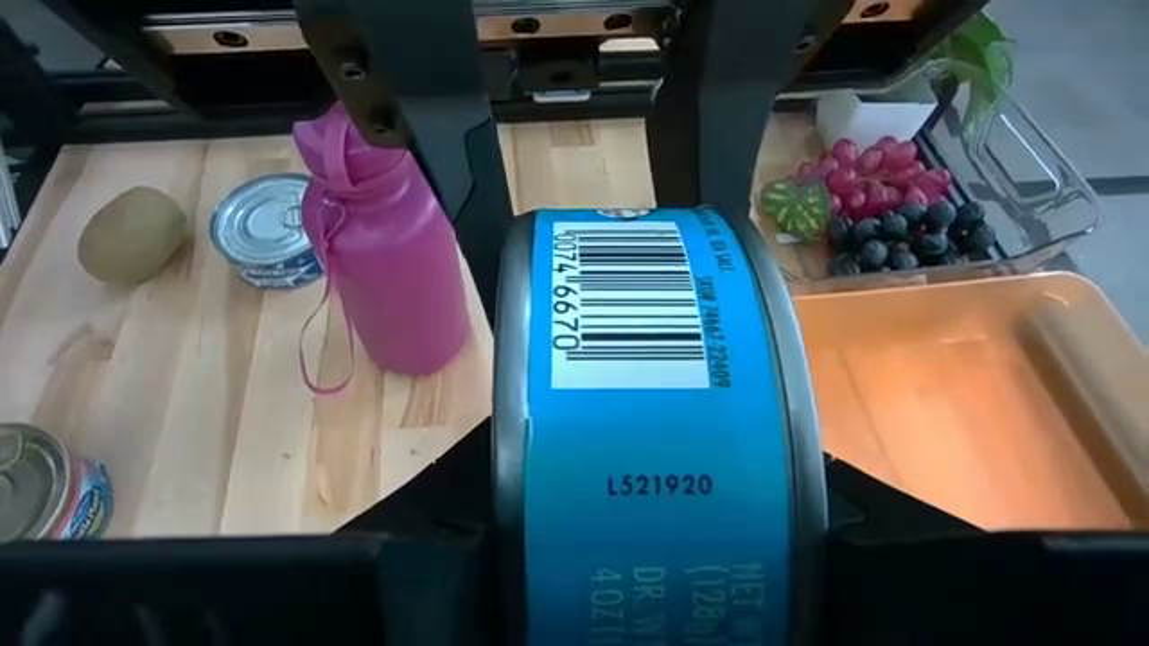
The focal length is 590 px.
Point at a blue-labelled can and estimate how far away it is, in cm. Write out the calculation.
Pixel: (659, 478)
Opposite edges: (493, 429), (815, 425)
Apparent span = √((815 - 493)² + (429 - 425)²) = 322 px
Actual span ≈ 3.3 cm
Depth = focal length × actual span / apparent span = 590 × 3.3 / 322 = 6.0 cm
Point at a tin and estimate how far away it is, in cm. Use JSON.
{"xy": [261, 241], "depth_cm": 39.8}
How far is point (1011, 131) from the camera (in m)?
0.399
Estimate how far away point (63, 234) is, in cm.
43.0
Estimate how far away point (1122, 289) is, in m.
1.513
